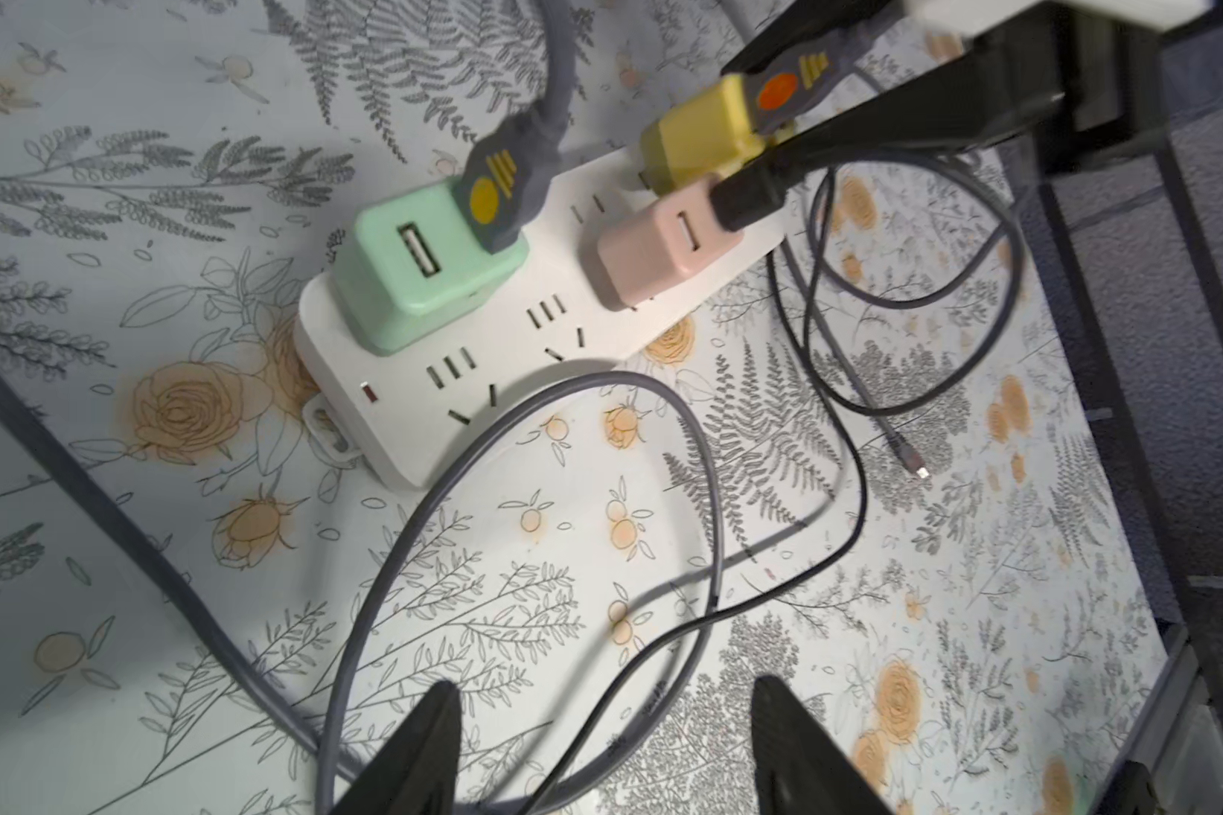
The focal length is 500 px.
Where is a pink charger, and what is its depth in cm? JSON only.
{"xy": [674, 239], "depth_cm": 16.7}
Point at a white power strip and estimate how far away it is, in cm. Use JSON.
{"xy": [416, 400], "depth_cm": 15.6}
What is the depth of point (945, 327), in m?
0.390
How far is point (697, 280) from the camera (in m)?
0.221
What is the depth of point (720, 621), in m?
0.233
